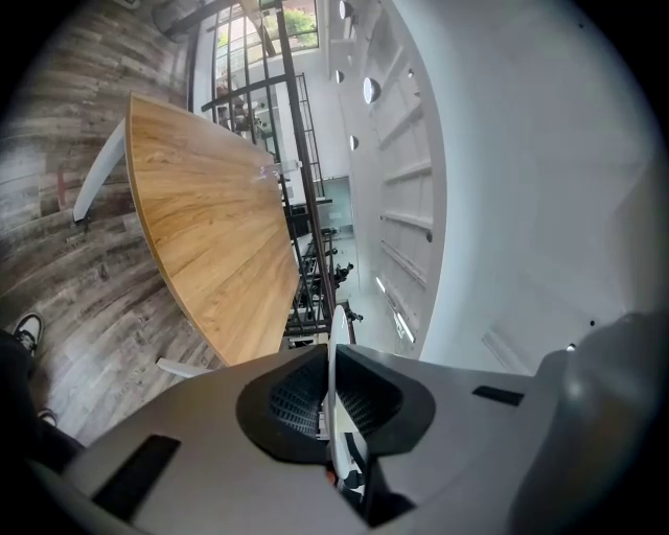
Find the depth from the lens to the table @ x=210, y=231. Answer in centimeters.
37.1 cm
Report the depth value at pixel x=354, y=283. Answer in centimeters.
680.9 cm
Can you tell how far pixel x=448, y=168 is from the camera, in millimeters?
1026 mm
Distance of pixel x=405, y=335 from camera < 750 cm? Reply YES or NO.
YES
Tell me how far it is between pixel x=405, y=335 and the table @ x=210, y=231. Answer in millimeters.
4848 mm
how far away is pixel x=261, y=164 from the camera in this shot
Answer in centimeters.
76.0 cm
